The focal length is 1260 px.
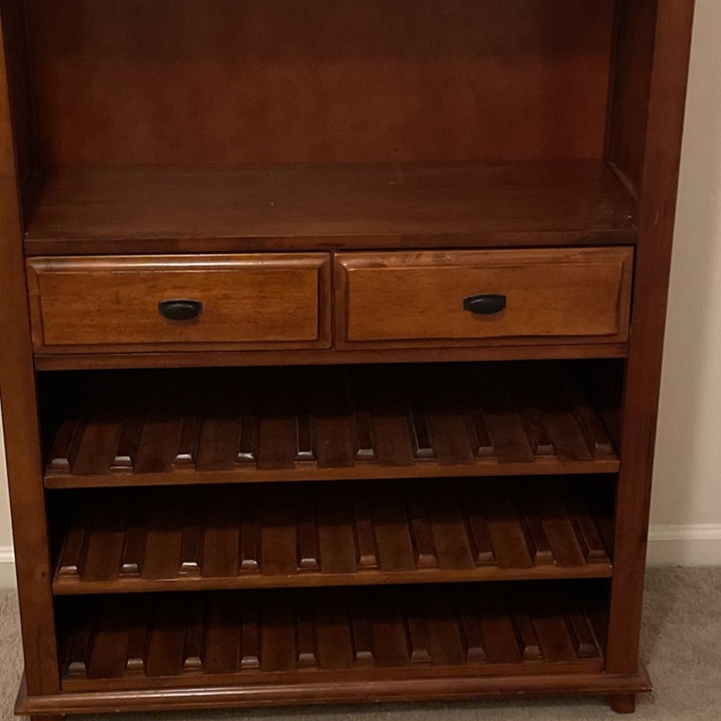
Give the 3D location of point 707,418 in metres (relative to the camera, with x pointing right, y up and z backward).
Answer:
(0.55, -0.09, -2.01)

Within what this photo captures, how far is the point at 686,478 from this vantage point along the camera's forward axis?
6.75 ft

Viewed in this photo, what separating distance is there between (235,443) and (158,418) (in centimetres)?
13

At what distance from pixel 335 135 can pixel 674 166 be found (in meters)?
0.47

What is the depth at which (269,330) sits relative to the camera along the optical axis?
151 centimetres

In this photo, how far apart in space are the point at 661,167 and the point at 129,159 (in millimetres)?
707

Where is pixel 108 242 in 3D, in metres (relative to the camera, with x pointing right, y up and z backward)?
(-0.29, 0.14, -1.46)

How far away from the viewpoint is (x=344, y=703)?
5.82 ft

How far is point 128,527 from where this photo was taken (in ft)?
5.74

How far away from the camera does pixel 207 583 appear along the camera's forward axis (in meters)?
1.67

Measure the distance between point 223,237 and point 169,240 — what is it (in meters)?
0.06

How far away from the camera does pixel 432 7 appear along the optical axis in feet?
5.42

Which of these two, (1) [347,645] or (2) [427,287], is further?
(1) [347,645]

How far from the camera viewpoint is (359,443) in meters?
1.65

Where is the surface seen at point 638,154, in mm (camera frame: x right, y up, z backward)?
(339, 251, -1531)

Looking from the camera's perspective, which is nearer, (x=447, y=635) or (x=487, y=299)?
(x=487, y=299)

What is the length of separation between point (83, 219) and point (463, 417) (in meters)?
0.57

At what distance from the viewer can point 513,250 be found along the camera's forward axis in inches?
59.0

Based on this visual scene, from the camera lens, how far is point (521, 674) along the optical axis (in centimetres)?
176

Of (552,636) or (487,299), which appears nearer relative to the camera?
(487,299)

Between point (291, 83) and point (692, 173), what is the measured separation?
23.8 inches
